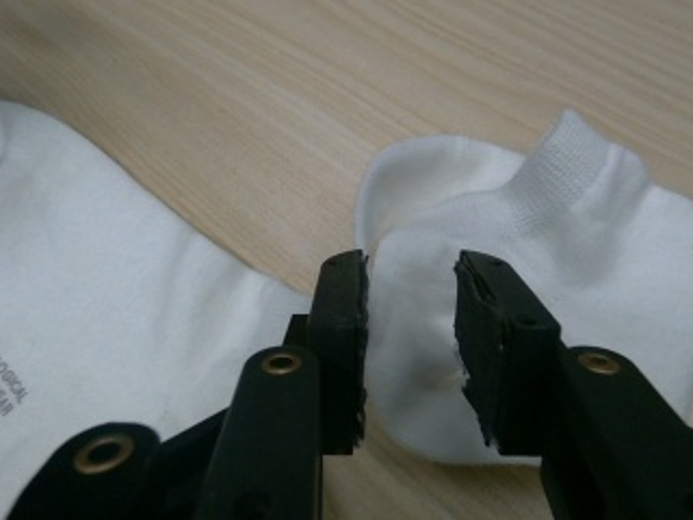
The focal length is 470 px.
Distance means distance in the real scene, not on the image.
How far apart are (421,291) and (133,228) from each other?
0.094m

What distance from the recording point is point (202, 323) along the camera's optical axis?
13.0 centimetres

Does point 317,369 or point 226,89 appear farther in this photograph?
point 226,89

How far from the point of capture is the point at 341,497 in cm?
11.0

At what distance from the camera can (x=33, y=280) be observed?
13.9 centimetres

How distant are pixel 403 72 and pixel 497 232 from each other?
93 mm

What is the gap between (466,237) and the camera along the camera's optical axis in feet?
0.342

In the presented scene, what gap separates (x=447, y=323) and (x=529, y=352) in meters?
0.029

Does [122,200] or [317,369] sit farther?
[122,200]

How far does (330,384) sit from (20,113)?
0.157 meters

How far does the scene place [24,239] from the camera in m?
0.145

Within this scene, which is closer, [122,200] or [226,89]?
[122,200]

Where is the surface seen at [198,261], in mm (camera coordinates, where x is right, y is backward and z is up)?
(-43, -138, 0)

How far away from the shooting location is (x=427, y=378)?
0.310 ft

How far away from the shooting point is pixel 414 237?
0.342 feet

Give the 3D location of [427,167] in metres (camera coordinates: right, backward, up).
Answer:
(0.021, -0.120, 0.024)

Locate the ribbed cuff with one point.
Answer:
(581,163)

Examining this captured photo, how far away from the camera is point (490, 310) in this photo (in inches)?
2.88
